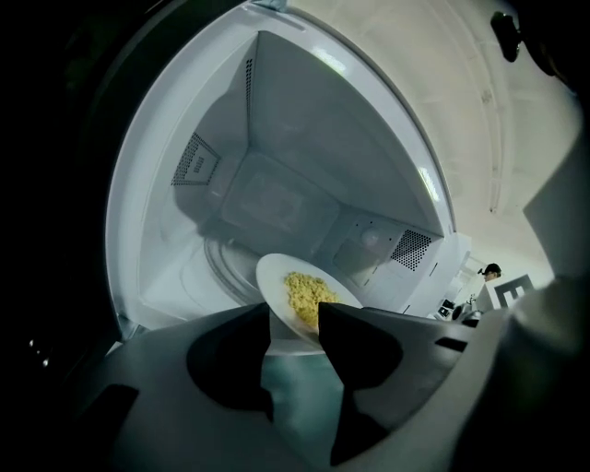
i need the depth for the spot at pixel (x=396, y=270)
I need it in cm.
about 18.9 cm

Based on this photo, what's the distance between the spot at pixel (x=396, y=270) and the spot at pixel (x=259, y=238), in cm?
about 29.9 cm

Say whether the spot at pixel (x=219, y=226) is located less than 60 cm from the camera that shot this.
yes

